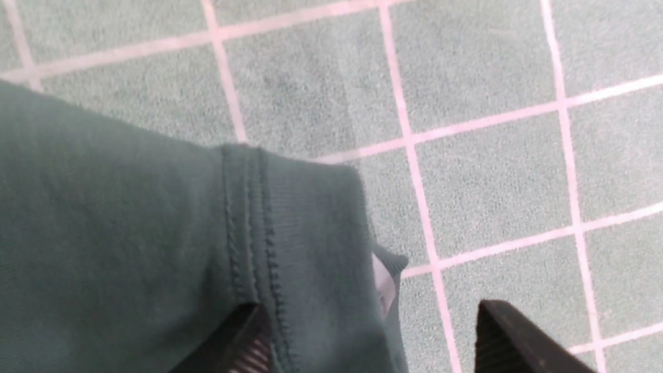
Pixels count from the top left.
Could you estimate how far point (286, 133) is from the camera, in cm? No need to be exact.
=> 16 cm
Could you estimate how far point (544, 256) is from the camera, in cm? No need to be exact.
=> 18 cm
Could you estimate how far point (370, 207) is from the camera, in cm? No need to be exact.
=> 17 cm
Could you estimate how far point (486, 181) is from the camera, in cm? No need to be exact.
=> 17 cm
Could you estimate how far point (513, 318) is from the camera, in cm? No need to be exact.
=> 10 cm
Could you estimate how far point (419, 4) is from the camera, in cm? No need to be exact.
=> 16 cm
